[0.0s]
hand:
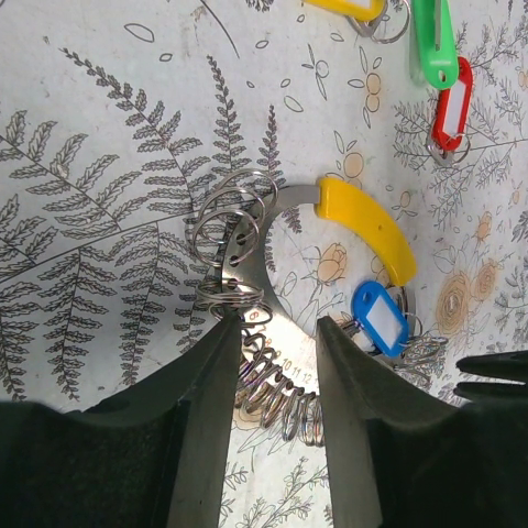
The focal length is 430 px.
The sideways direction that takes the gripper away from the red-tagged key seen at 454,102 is left.
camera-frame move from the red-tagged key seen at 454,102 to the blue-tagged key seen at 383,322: 3.9 cm left, 11.3 cm down and 0.9 cm back
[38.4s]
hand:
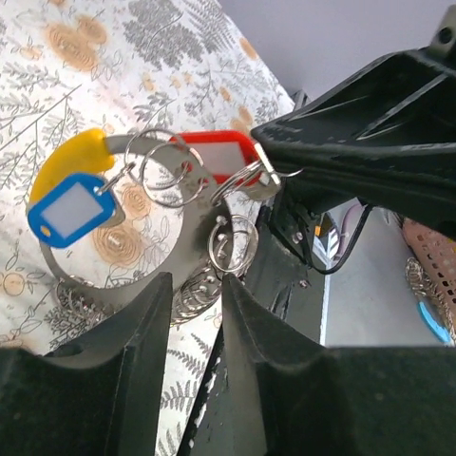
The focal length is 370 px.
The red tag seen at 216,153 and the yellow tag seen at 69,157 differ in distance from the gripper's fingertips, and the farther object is the yellow tag.
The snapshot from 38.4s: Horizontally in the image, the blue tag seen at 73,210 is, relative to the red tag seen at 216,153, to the left.
